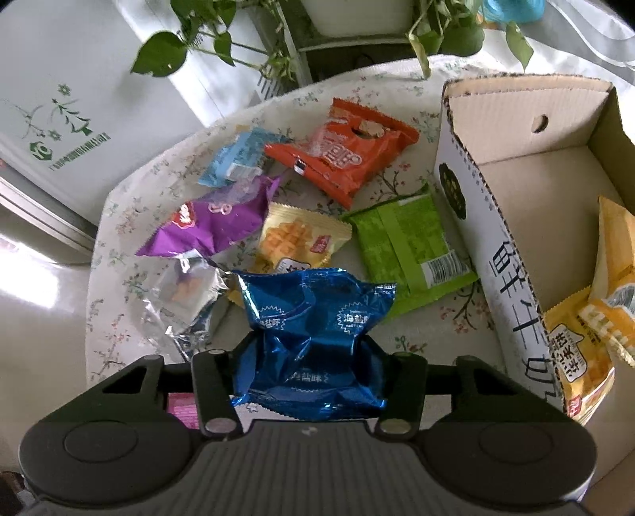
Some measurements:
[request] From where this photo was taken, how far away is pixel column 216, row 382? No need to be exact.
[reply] approximately 8 centimetres
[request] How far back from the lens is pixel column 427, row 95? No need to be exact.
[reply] approximately 25 centimetres
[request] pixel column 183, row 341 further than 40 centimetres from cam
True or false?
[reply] false
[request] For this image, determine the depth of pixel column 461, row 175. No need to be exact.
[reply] approximately 15 centimetres
